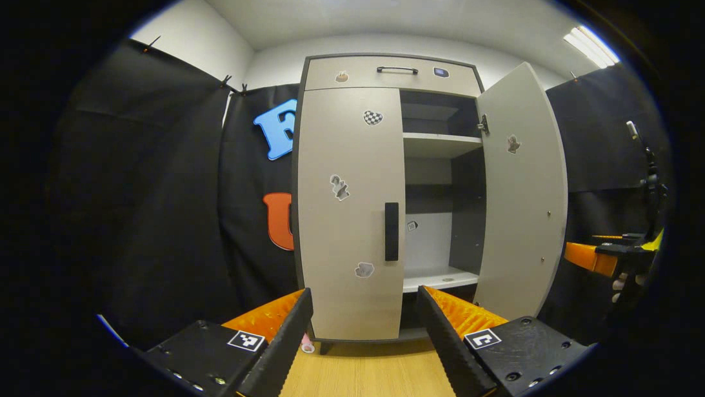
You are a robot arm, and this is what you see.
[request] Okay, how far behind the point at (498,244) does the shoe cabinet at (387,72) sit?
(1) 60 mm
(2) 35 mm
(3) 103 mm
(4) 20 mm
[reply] 1
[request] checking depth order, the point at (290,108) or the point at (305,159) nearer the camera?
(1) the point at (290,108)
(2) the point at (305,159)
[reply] 2
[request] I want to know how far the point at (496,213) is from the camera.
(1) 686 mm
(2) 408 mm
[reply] 2
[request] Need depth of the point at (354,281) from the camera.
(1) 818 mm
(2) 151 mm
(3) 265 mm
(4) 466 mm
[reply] 4
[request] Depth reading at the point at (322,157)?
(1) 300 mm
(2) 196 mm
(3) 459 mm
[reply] 3
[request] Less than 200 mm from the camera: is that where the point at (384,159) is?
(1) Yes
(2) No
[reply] 2
